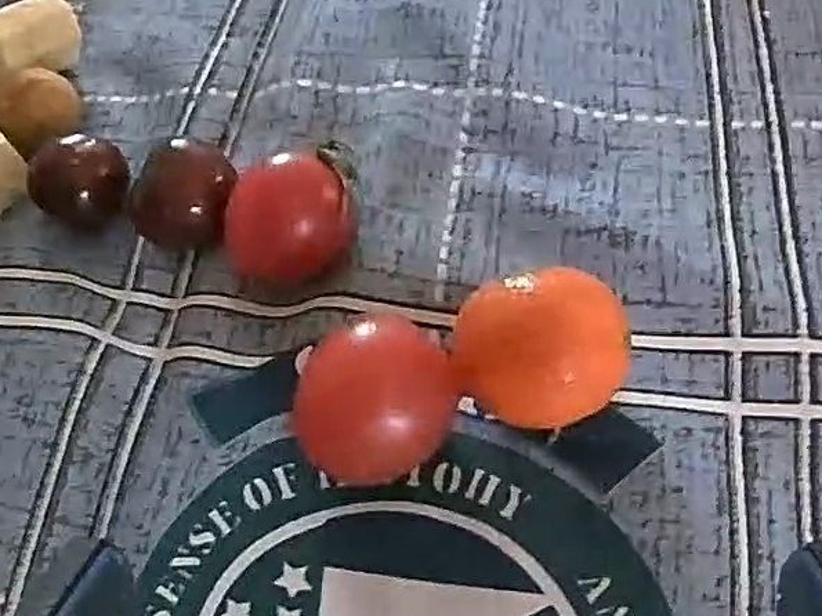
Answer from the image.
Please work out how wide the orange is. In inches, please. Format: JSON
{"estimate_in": 1.4}

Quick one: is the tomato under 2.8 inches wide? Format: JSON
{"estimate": true}

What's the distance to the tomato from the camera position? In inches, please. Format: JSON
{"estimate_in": 7.5}

